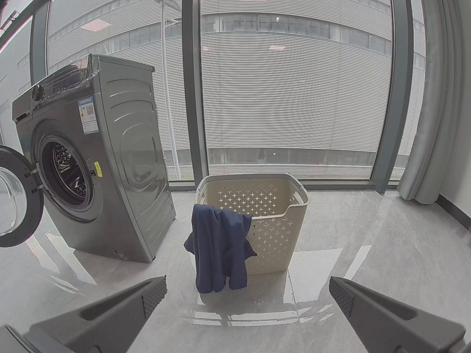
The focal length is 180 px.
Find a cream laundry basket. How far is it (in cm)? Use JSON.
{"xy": [275, 199], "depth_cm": 78.8}
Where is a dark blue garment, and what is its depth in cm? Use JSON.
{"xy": [219, 243], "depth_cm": 52.2}
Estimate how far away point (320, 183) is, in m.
1.347
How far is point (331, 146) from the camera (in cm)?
126.9
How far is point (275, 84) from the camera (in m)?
1.056
